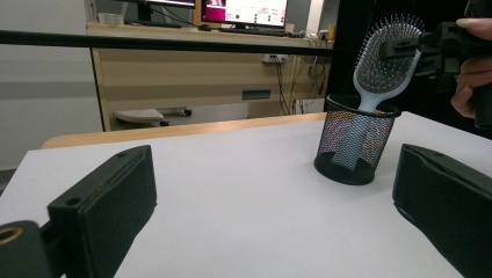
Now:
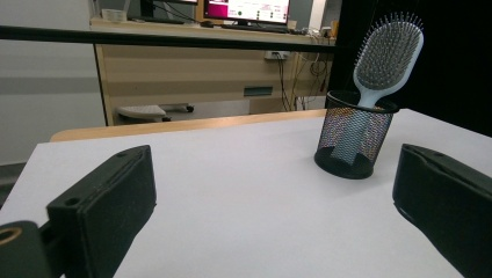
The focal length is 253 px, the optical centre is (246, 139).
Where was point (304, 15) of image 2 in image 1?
[302, 18]
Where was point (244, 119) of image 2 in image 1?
[242, 124]
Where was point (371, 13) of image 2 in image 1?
[369, 16]
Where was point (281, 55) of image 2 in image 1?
[279, 58]
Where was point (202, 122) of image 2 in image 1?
[199, 126]
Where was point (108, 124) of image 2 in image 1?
[105, 129]
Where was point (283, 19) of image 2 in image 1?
[281, 22]
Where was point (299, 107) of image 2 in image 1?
[298, 110]
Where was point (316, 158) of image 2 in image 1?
[316, 163]
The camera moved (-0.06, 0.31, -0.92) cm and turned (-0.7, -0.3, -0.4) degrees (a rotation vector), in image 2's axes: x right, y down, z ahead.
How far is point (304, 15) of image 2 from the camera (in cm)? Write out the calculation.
Match in image 1: (302, 18)
Lens distortion: small
Corrected for the turn = (302, 18) rotated by (0.7, 0.3, 0.4) degrees = (305, 14)
Parallax in x = 305 - 304 = 1 px, too small to triangulate
Depth by eye ≈ 400.3 cm
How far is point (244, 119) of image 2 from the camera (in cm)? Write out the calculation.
Match in image 1: (242, 124)
Lens distortion: small
Corrected for the turn = (242, 124) rotated by (0.7, 0.3, 0.4) degrees = (243, 121)
Parallax in y = 121 - 119 = 2 px, too small to triangulate
Depth by eye ≈ 55.1 cm
